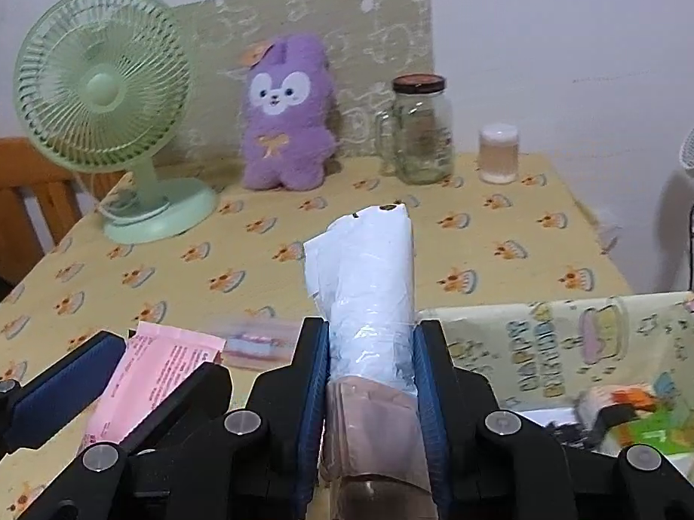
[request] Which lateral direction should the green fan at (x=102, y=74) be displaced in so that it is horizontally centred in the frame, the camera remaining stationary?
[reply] right
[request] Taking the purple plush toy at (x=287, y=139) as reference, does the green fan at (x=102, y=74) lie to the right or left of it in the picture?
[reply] left
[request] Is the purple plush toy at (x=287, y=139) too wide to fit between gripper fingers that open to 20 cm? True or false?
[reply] false
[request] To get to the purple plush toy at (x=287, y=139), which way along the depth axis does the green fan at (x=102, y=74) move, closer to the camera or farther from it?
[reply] farther
